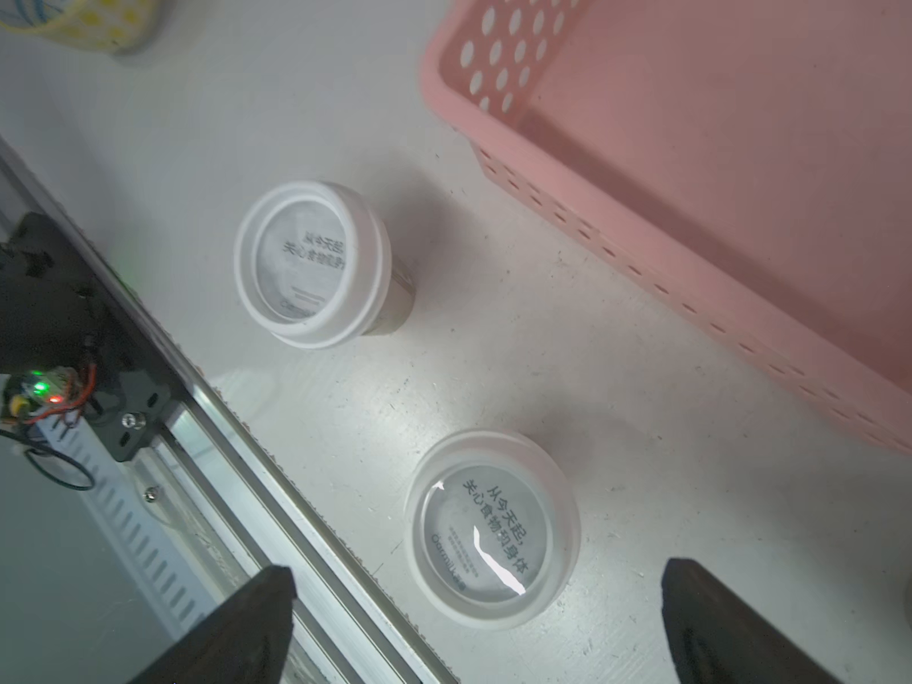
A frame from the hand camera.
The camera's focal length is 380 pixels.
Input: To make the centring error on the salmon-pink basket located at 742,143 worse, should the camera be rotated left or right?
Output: left
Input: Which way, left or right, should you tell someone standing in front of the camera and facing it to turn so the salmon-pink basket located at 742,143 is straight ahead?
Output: left
